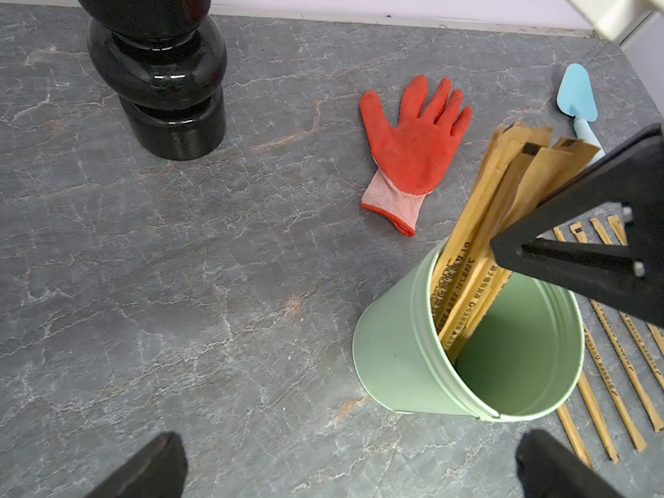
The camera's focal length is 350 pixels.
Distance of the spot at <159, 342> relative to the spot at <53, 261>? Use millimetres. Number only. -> 112
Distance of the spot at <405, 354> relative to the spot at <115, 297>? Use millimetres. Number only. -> 248
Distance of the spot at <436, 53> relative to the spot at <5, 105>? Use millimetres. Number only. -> 513
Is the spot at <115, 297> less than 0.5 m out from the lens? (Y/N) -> Y
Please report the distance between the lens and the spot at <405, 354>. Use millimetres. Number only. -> 210
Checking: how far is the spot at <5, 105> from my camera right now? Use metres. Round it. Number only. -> 0.35
